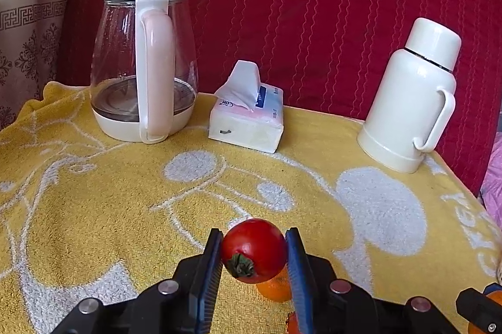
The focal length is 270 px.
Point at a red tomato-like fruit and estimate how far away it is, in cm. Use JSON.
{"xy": [252, 250], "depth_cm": 10.7}
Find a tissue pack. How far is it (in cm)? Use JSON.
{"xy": [257, 128], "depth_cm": 33.6}
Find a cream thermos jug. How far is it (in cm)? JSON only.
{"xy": [413, 107], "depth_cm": 33.9}
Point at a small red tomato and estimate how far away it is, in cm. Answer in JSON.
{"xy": [289, 321], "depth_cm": 16.3}
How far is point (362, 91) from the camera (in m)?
0.771
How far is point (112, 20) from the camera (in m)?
0.240
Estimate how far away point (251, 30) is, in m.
0.684
